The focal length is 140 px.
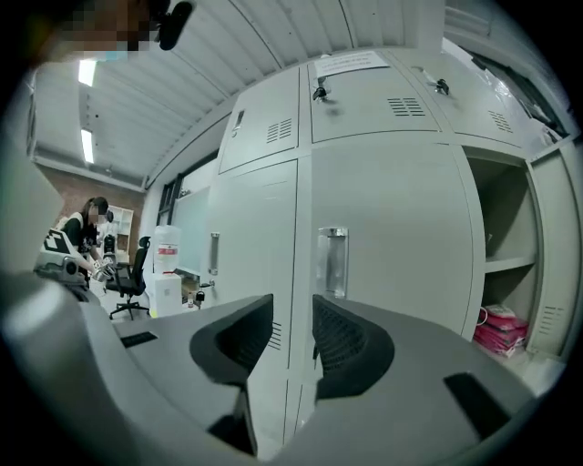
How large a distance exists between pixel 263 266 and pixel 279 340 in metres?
0.160

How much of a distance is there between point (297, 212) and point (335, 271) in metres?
0.123

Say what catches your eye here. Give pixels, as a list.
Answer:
- bag [503,329]
- open locker [497,263]

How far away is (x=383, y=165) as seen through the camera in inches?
7.67

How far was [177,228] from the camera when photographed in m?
1.358

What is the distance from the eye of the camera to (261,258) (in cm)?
26.8

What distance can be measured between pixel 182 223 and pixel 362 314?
3.004 m

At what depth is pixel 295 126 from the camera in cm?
28.2

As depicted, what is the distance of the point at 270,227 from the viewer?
10.62 inches

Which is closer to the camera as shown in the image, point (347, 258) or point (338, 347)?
point (338, 347)

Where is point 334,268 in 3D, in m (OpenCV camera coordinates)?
(0.069, 0.060, 0.211)

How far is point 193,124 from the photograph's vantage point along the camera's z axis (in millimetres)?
1638

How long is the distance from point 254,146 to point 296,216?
0.795 ft

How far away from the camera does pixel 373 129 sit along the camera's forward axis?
20.5 centimetres

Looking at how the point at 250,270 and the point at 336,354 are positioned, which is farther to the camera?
the point at 250,270

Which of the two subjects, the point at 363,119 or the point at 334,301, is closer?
the point at 334,301

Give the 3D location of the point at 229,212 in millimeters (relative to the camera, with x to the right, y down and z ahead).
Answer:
(-159, -46, 328)

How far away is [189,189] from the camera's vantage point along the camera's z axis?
7.506 ft
